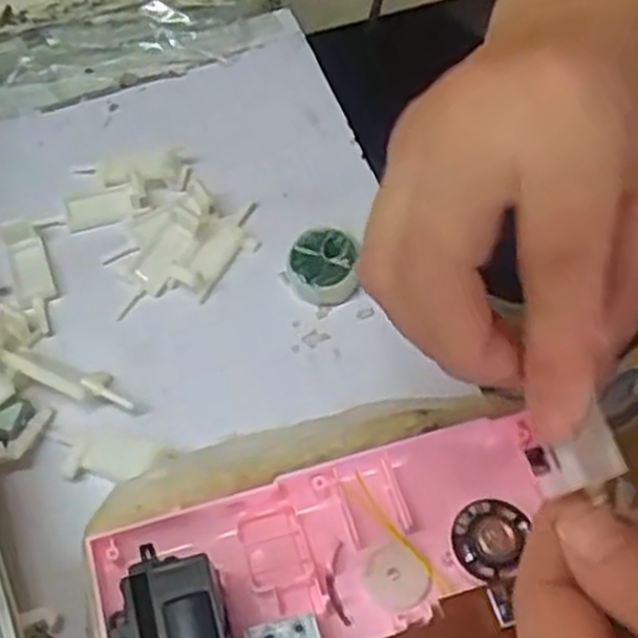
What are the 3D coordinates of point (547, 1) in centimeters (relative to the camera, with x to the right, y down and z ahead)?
(6.8, -9.5, 25.6)

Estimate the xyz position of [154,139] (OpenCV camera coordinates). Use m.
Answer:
(-0.085, -0.093, 0.430)

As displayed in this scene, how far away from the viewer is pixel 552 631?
206 mm

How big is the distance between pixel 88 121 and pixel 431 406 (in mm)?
250

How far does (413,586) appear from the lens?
0.289 metres

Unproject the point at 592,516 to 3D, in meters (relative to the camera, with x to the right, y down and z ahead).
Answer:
(0.067, 0.048, 0.210)

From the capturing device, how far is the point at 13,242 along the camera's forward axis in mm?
390

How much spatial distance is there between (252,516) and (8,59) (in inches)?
11.73

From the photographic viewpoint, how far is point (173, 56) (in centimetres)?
45.8

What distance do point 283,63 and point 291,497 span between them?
25.8 centimetres

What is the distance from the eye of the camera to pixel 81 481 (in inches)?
13.12

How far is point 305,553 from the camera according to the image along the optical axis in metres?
0.295

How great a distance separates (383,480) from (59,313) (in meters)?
0.172

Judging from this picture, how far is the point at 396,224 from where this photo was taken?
0.218 meters

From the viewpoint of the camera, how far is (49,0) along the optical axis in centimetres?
46.3

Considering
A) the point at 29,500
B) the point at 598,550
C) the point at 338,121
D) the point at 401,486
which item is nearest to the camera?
the point at 598,550

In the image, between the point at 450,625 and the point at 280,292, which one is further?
the point at 280,292

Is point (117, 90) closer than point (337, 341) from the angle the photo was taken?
No

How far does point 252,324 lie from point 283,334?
1.5cm

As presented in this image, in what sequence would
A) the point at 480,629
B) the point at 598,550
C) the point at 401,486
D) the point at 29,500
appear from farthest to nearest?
the point at 29,500, the point at 401,486, the point at 480,629, the point at 598,550

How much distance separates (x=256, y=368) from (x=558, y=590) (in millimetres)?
181

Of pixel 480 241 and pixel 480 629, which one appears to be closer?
pixel 480 241

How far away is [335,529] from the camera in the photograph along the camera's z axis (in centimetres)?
29.8
